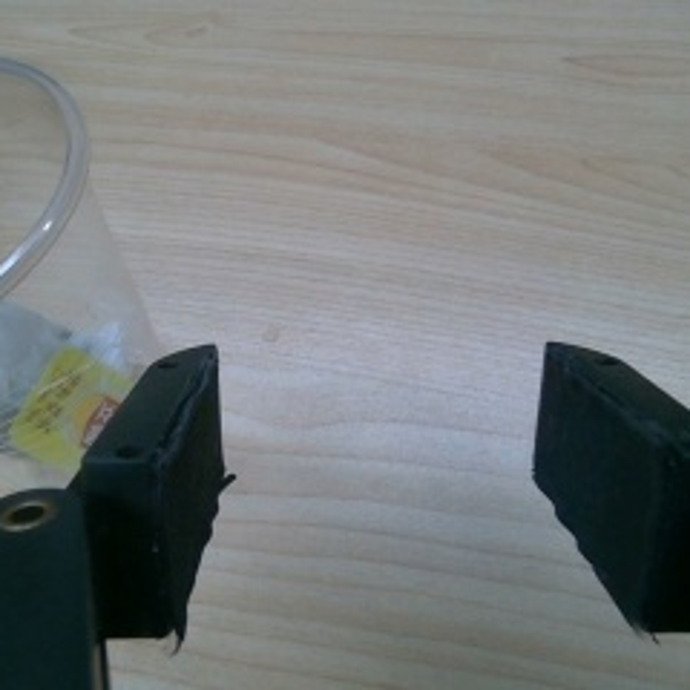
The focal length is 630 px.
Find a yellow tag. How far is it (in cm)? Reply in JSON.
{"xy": [76, 395], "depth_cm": 15.6}
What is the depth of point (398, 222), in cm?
20.8
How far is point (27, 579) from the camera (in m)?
0.055
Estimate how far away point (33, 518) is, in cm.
6.6
